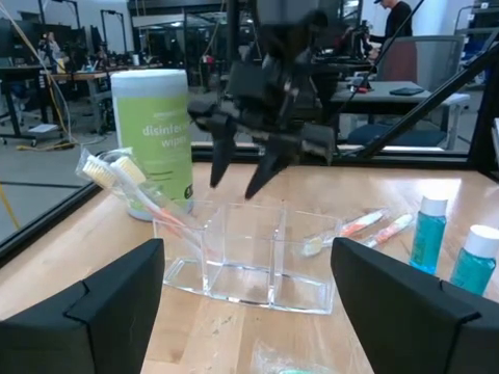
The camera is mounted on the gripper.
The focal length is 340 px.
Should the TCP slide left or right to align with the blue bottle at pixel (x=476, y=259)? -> For the blue bottle at pixel (x=476, y=259), it's right.
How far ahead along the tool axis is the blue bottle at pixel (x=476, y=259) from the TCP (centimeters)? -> 14.4 cm ahead.
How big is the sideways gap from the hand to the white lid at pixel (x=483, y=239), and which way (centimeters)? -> Something like 20.4 cm right.
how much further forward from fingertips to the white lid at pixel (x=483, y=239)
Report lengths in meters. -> Roughly 0.141 m ahead of the tips.
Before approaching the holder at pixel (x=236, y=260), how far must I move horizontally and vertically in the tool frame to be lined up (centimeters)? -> Shift 1.6 cm right and 16.9 cm down.
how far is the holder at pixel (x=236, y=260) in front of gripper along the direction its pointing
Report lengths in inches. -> About 10.6 in.
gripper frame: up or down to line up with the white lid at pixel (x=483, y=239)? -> Shift down.
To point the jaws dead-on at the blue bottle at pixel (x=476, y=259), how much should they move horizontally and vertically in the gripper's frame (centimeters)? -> It's 20.6 cm right and 9.2 cm down.
